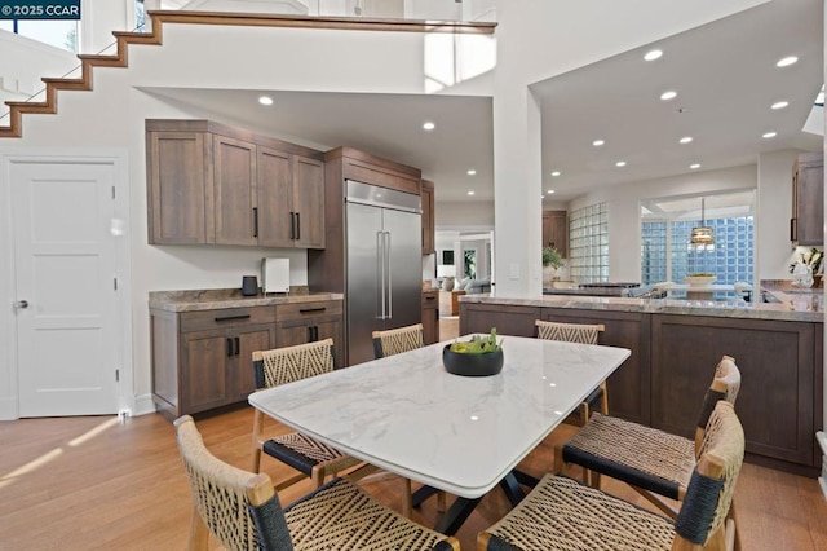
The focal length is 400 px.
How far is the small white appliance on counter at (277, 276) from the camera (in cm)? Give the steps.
Edges: (275, 257), (275, 293)
Actual span ≈ 36.6 cm
Apparent span = 293 - 257 = 36 px
Distance from the camera = focal length × actual span / apparent span = 400 × 36.6 / 36 = 406.7 cm
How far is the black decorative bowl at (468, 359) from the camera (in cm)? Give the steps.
Edges: (442, 358), (503, 363)
Actual span ≈ 24.5 cm
Apparent span = √((503 - 442)² + (363 - 358)²) = 61 px
Distance from the camera = focal length × actual span / apparent span = 400 × 24.5 / 61 = 160.7 cm
